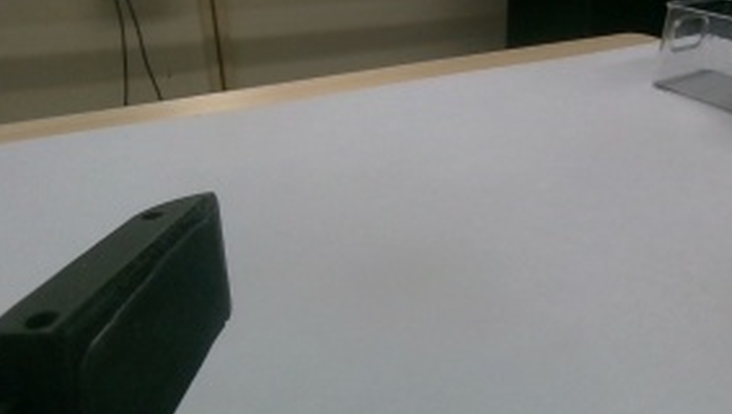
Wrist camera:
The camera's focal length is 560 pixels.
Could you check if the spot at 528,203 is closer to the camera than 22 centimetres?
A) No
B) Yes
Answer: A
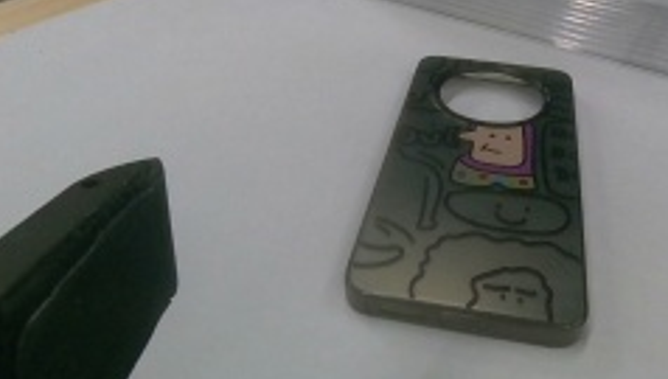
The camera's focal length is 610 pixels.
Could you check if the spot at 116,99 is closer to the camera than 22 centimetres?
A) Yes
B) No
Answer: B
